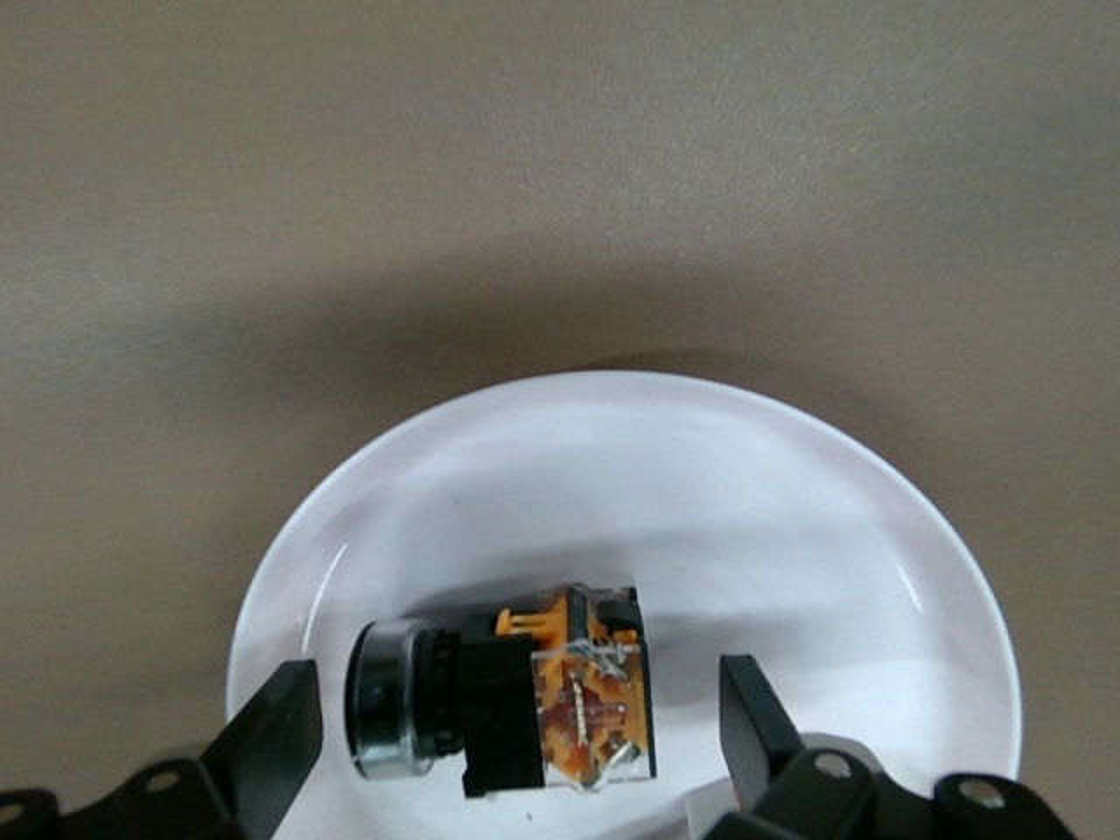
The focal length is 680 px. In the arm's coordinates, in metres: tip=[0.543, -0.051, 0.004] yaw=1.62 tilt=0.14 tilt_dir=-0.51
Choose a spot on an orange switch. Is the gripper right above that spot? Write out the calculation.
Orange switch: at (508, 692)
Spot straight below the gripper: (519, 669)
Gap right in the picture ≈ -0.001 m
Gap up in the picture ≈ 0.005 m (measured in the arm's xy plane; from this camera angle, the point appears below the landing spot)
Picture right, in the arm's axes = (cos(yaw), sin(yaw)) = (cos(1.62), sin(1.62)) = (-0.049, 0.999)
Picture up, in the arm's axes = (-sin(yaw), cos(yaw)) = (-0.999, -0.049)
Move = gap right · picture right + gap up · picture up = -0.001 · (-0.049, 0.999) + 0.005 · (-0.999, -0.049) = (-0.005, -0.001) m
New position = tip + move = (0.543, -0.051) + (-0.005, -0.001) = (0.538, -0.052) m
Length of the move = √((-0.005)² + (-0.001)²) = 0.005 m
Lined up (within 0.02 m)? 0.005 < 0.02, so yes
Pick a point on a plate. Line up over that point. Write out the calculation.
Plate: at (735, 508)
Spot straight below the gripper: (519, 669)
Gap right in the picture ≈ 0.051 m
Gap up in the picture ≈ 0.040 m
Picture right, in the arm's axes = (cos(yaw), sin(yaw)) = (cos(1.62), sin(1.62)) = (-0.049, 0.999)
Picture up, in the arm's axes = (-sin(yaw), cos(yaw)) = (-0.999, -0.049)
Move = gap right · picture right + gap up · picture up = 0.051 · (-0.049, 0.999) + 0.040 · (-0.999, -0.049) = (-0.042, 0.049) m
New position = tip + move = (0.543, -0.051) + (-0.042, 0.049) = (0.501, -0.002) m
Length of the move = √((-0.042)² + 0.049²) = 0.065 m
Lined up already (within 0.02 m)? 0.065 ≥ 0.02, so no
